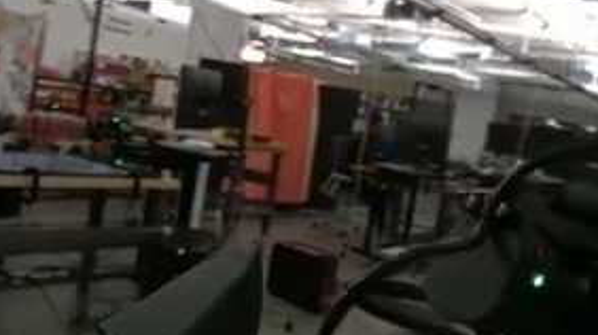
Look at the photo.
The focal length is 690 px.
Tell me how far into the scene pixel 325,13 sits, measured from the camera.
Answer:
Approximately 5.94 metres.
please estimate depth for pixel 56,234
Answer:
About 3.71 metres.
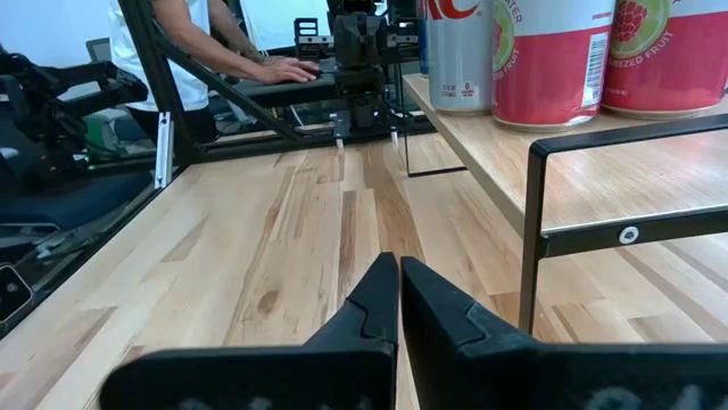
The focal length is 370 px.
Tell me how far into the scene pixel 700,109 sits, measured from the camera.
Answer:
Approximately 0.21 metres.
please estimate depth for pixel 156,97
Answer:
About 0.68 metres.
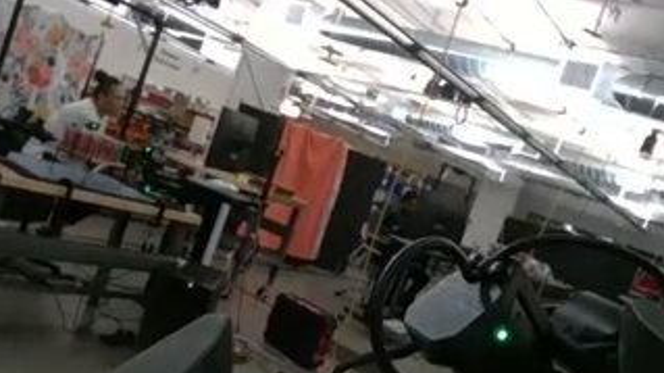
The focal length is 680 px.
Tell me how far into the scene pixel 473,138 sits, measured from the camera.
Answer:
Approximately 5.86 metres.
please estimate depth for pixel 592,121
Answer:
About 5.53 metres.
